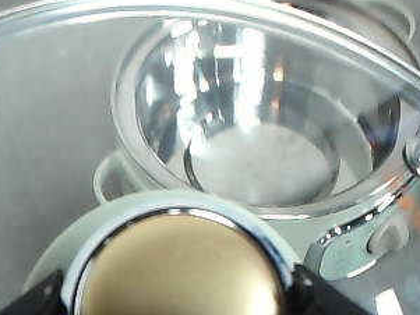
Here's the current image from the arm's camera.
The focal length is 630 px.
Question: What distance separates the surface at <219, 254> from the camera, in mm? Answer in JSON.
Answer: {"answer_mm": 113}

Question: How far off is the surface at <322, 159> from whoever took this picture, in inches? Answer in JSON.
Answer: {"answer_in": 18.9}

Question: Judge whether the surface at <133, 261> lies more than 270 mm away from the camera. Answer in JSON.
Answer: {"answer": false}

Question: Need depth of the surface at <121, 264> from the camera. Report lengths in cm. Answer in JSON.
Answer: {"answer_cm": 11.1}

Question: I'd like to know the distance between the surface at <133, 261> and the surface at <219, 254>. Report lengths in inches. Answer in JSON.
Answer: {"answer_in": 0.6}

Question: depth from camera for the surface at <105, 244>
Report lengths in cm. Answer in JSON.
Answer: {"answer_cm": 11.3}

